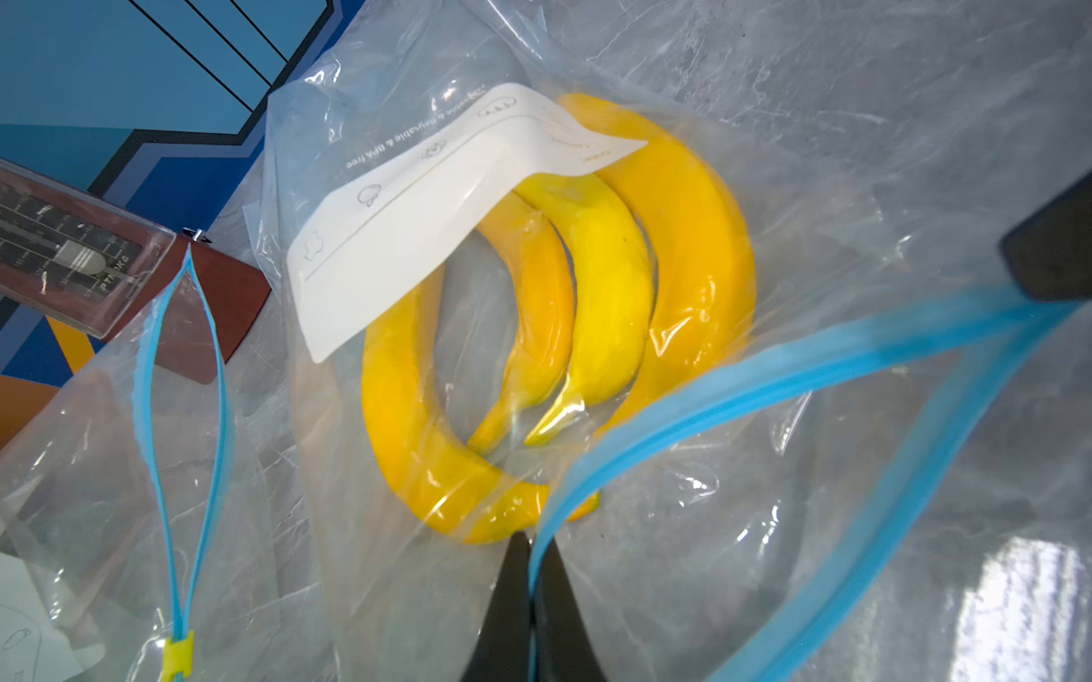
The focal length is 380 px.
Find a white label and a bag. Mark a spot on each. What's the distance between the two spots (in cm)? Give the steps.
White label: at (388, 225), depth ≈ 14.8 cm
Bag: at (802, 415), depth ≈ 14.3 cm
Difference in the image plane ≈ 17.1 cm
Depth difference = 14.8 - 14.3 = 0.5 cm
Straight-line distance = √(difference in the image plane² + depth difference²) = √(17.1² + 0.5²) = 17.1 cm
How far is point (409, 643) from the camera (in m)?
0.167
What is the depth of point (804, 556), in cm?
12.8
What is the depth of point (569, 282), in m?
0.176
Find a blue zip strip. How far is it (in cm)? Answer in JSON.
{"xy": [802, 626], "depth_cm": 12.2}
